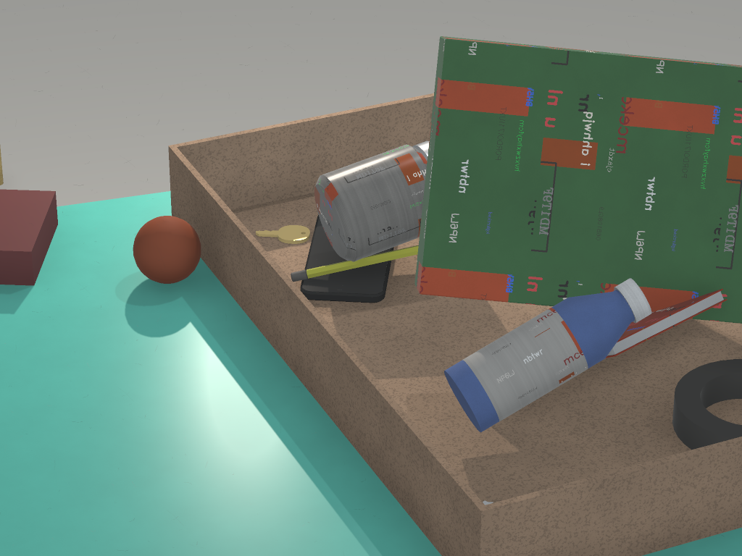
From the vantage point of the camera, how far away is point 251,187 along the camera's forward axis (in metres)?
2.147

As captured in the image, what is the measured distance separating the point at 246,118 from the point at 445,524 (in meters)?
2.277

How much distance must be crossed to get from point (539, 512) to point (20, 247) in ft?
1.927

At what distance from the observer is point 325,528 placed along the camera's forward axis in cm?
173.5

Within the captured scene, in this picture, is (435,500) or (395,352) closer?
(435,500)

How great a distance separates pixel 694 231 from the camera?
1.842m

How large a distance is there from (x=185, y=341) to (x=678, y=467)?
46.3 cm

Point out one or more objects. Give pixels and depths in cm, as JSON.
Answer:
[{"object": "ball", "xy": [167, 249], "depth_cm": 200.5}, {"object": "pencil", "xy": [354, 264], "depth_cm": 201.8}]

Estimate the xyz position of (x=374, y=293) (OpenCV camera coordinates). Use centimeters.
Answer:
(0.3, 1.3, 200.4)

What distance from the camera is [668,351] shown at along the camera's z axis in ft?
6.362

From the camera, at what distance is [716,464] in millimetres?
1696

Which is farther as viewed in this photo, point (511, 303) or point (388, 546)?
point (511, 303)

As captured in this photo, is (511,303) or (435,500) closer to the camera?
(435,500)

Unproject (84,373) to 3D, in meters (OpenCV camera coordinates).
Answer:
(-0.226, 0.075, 1.918)

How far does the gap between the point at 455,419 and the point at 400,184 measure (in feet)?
0.778

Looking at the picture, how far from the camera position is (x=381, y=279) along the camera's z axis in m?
2.023

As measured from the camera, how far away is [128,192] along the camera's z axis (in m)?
3.685

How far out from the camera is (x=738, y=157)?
1836 mm
